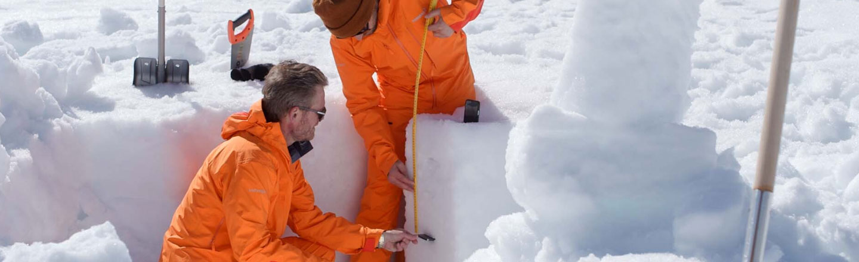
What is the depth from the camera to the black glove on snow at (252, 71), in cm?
398.2
